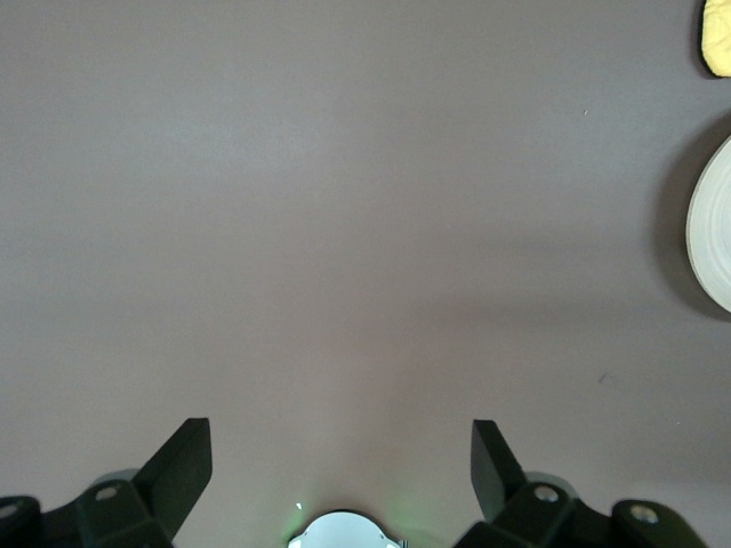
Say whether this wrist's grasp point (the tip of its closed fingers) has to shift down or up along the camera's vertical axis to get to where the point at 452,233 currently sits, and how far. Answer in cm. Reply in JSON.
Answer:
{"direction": "up", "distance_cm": 12.5}

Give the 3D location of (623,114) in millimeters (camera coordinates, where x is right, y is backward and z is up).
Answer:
(330, -570, 213)

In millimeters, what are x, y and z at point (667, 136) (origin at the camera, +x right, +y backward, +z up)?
(390, -574, 187)

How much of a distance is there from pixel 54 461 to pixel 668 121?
105.4cm

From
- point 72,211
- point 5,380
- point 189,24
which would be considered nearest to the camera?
point 189,24

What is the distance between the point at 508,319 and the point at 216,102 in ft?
1.65

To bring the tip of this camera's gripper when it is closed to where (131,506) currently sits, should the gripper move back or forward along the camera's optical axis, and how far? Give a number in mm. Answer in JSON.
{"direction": "back", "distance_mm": 65}

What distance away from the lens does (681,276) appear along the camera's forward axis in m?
0.61

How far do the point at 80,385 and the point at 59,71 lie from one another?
0.46m

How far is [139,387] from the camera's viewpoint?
689mm

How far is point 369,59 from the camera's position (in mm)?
568

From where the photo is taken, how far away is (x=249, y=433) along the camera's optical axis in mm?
697

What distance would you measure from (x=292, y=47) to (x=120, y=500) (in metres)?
0.59

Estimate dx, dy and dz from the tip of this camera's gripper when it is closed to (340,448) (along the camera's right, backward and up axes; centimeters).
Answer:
(-3.4, -53.1, -20.4)

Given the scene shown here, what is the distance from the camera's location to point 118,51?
1.910 ft

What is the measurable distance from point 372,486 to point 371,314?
0.950 ft

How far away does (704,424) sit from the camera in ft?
2.16

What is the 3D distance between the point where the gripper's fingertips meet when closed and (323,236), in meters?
0.48

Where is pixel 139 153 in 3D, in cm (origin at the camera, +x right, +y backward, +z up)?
(-31.8, -61.0, 17.4)

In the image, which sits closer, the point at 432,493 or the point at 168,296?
the point at 168,296

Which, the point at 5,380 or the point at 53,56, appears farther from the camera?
the point at 5,380

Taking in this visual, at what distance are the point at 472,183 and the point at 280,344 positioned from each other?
0.36 metres

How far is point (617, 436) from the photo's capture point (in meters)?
0.67

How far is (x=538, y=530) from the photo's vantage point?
3.58 inches

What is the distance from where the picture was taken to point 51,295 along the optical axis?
0.66m

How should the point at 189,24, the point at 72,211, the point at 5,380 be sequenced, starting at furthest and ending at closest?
1. the point at 5,380
2. the point at 72,211
3. the point at 189,24

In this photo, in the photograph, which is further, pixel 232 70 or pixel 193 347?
pixel 193 347
